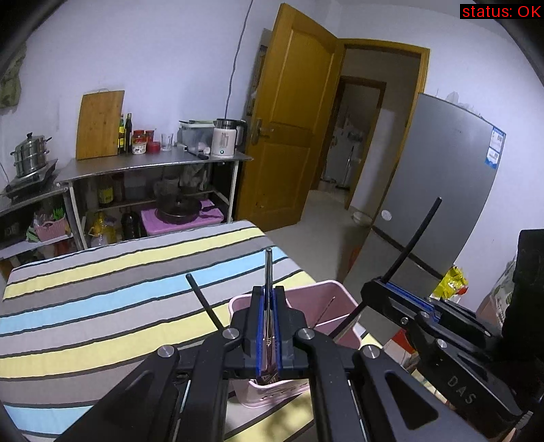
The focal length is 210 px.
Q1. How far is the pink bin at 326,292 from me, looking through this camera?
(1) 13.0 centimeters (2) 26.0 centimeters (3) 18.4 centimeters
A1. (2) 26.0 centimeters

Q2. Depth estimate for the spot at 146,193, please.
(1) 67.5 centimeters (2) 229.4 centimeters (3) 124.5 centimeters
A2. (3) 124.5 centimeters

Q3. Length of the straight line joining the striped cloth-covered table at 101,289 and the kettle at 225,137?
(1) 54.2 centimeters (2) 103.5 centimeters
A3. (2) 103.5 centimeters

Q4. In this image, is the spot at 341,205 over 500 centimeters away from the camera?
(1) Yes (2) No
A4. (2) No

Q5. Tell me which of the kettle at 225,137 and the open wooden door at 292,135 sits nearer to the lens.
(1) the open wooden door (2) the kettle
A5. (2) the kettle

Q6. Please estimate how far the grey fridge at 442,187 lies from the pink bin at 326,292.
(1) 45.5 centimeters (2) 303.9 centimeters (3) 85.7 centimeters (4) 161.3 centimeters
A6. (3) 85.7 centimeters

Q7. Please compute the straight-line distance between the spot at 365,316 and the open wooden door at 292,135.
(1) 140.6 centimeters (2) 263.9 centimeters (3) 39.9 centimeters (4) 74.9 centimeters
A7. (1) 140.6 centimeters

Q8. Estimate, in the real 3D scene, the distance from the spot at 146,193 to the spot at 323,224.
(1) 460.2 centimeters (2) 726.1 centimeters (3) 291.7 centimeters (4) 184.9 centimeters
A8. (4) 184.9 centimeters

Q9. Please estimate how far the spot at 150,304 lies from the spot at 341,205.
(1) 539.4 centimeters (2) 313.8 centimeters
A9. (2) 313.8 centimeters

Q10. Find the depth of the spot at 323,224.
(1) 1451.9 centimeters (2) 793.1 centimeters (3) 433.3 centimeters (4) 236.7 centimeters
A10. (4) 236.7 centimeters

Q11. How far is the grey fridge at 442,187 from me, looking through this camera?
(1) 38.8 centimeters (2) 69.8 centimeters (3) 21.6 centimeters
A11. (2) 69.8 centimeters

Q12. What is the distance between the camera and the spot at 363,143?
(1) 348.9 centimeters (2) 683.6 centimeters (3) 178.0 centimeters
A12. (1) 348.9 centimeters

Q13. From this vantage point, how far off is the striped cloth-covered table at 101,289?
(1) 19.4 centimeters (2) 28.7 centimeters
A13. (2) 28.7 centimeters

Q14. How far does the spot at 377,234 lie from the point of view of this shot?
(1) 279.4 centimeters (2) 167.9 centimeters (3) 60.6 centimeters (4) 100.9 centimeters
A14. (4) 100.9 centimeters

